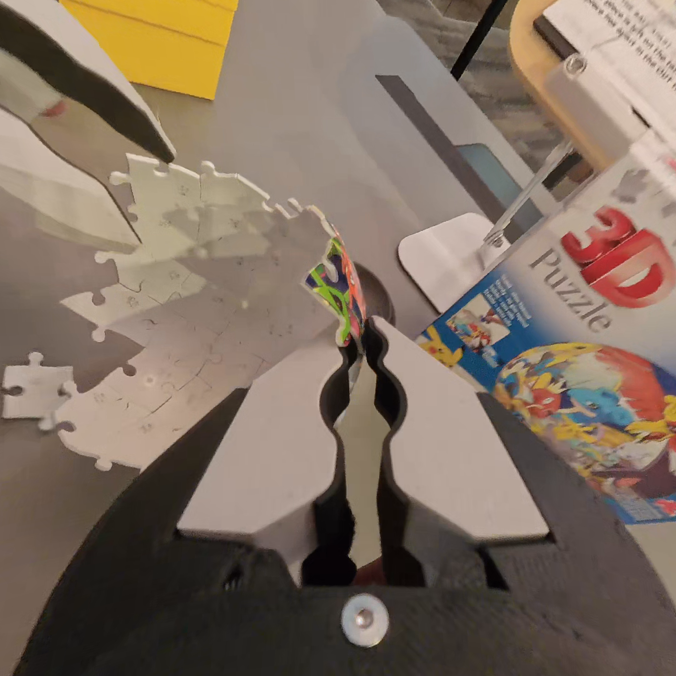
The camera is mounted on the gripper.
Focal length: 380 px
Let me know the depth of pixel (186,138). [cm] Leave out the unit. -> 33.2
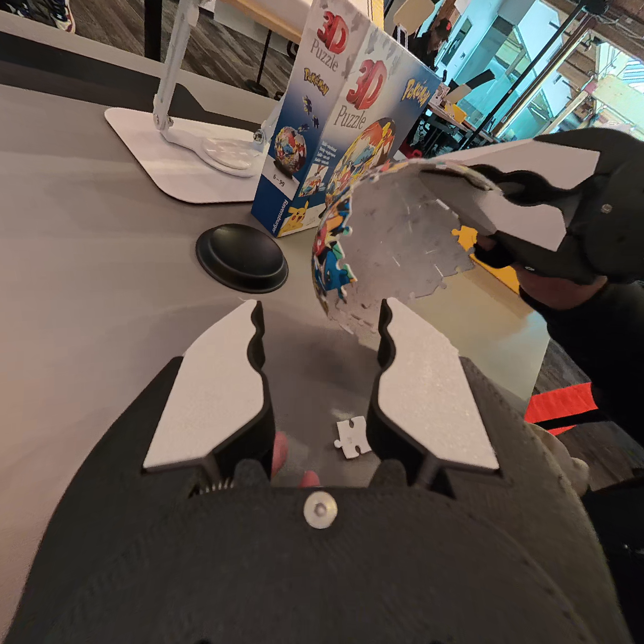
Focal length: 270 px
Let me know the depth of pixel (37,520). [cm] Leave out the unit. -> 11.9
